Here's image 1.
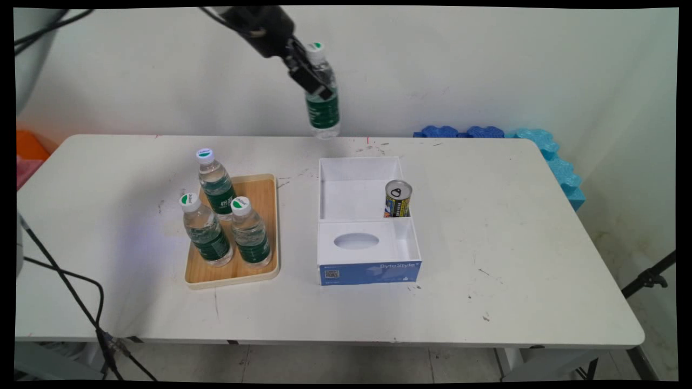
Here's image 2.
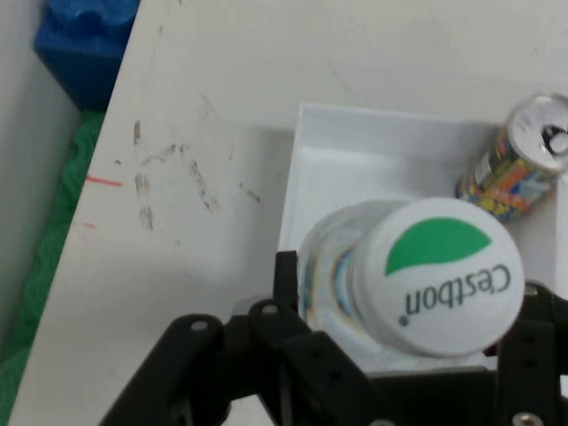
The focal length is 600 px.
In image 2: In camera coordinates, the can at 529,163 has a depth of 396 mm.
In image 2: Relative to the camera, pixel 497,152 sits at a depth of 420 mm.
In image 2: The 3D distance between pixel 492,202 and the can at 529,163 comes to 83 mm.
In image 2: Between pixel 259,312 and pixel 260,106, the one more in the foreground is pixel 259,312.
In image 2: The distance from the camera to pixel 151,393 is 113 mm.
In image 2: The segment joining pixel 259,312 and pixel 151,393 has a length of 36 mm.
